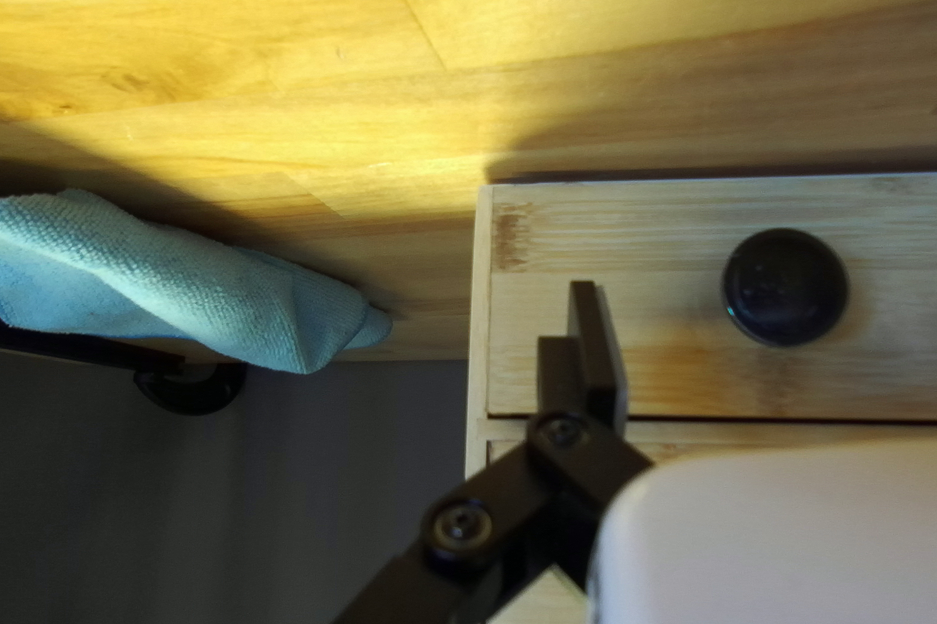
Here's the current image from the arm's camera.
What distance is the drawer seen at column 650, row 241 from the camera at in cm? about 20 cm
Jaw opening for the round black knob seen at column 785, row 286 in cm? about 3 cm
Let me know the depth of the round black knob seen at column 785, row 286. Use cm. about 18 cm
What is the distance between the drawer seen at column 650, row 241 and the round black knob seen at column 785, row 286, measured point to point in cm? about 4 cm
